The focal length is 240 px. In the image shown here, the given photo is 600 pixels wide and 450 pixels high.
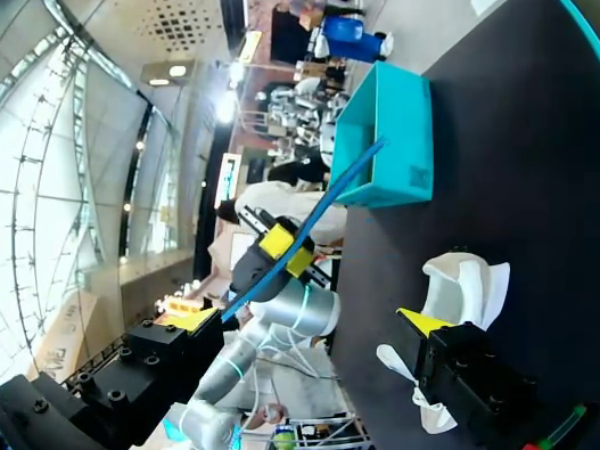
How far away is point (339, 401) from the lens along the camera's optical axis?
84.5cm

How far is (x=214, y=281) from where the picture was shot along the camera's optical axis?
678.0 centimetres

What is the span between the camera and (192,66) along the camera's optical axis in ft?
16.227

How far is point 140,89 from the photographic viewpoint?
4.536 metres

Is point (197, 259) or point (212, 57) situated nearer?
point (212, 57)

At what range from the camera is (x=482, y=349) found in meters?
0.053

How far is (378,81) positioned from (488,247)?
382 millimetres

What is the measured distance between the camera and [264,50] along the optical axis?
16.637ft

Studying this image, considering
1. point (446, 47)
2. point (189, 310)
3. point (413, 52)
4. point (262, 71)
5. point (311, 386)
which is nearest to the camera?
point (311, 386)

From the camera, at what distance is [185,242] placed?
6.936 m

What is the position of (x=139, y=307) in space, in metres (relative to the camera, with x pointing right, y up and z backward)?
(-4.221, -2.128, -4.990)

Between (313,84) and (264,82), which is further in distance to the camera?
(264,82)

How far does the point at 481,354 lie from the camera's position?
5.1cm

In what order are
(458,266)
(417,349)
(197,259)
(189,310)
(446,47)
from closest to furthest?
(417,349), (458,266), (446,47), (189,310), (197,259)

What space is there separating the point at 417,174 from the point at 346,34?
2793mm

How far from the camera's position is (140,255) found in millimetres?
5363

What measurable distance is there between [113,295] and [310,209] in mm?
5439

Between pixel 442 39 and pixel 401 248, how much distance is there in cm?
190.6

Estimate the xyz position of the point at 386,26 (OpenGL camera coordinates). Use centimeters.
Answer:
(114.6, 271.2, -227.6)

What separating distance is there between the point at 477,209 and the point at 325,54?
10.465 feet

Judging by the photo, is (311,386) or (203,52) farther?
(203,52)

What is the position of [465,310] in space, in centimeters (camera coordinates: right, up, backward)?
(18.6, -9.7, -21.3)

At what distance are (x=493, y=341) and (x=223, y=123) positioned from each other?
6978 millimetres
